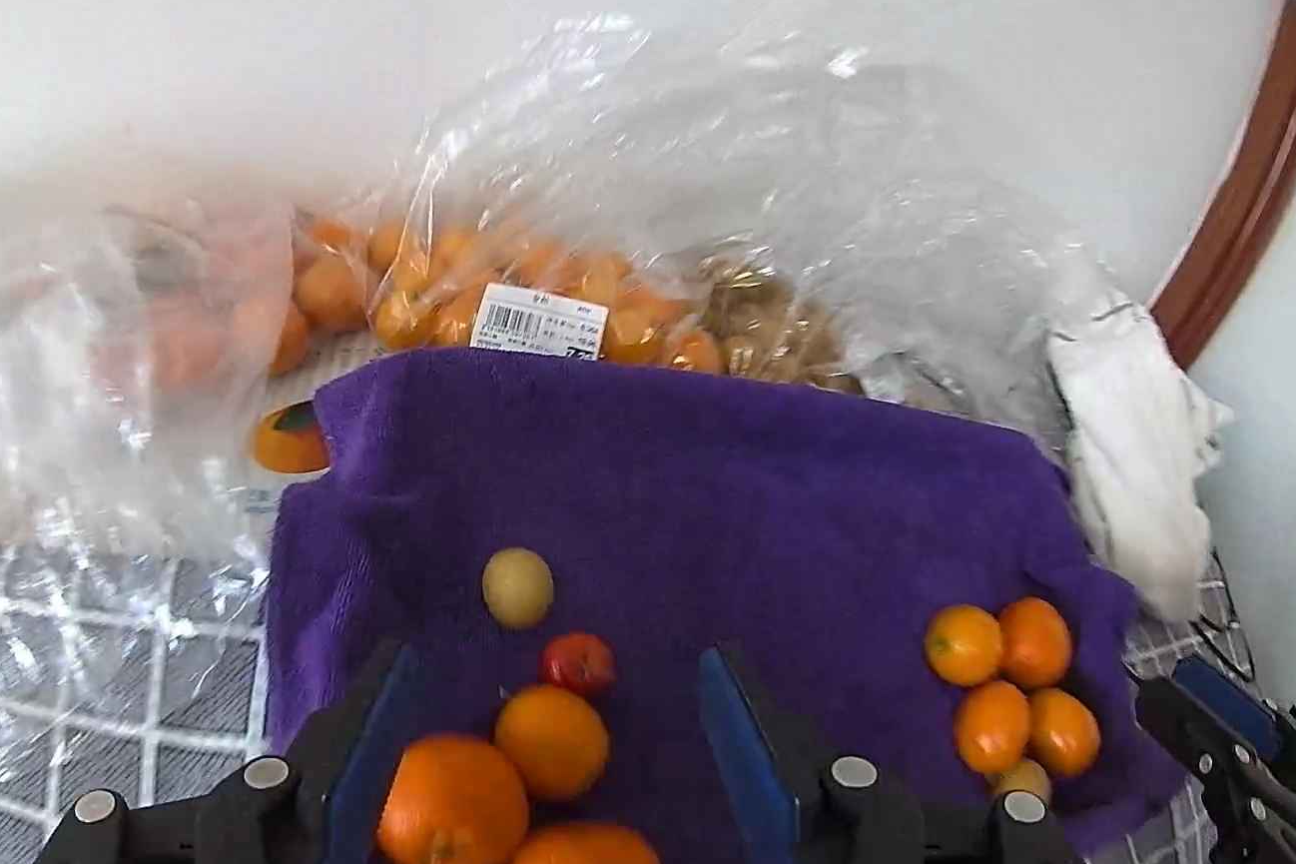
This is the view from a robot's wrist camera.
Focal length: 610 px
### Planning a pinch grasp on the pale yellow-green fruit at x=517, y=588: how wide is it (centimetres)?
2.3 cm.

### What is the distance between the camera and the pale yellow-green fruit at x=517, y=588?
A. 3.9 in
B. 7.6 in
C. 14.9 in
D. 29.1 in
B

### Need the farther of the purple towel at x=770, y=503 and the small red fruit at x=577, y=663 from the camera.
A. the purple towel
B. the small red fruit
A

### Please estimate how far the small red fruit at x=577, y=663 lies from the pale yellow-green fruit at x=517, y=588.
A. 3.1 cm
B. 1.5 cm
A

